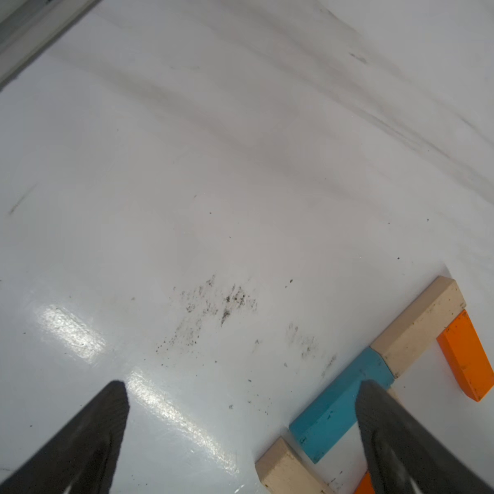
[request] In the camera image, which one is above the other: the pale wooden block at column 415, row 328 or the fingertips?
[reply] The pale wooden block at column 415, row 328
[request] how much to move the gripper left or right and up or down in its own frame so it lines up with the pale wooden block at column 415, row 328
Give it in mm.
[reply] Right: 141 mm and down: 74 mm
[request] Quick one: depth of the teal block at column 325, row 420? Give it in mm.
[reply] 211 mm
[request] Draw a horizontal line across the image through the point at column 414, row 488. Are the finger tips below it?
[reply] No
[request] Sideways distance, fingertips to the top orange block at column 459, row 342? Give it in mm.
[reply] Right: 189 mm
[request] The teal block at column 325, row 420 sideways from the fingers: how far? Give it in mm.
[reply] Right: 62 mm
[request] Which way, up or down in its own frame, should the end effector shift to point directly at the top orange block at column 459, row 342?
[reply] Down
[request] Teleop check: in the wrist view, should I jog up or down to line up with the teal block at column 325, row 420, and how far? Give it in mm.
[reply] Down: 122 mm
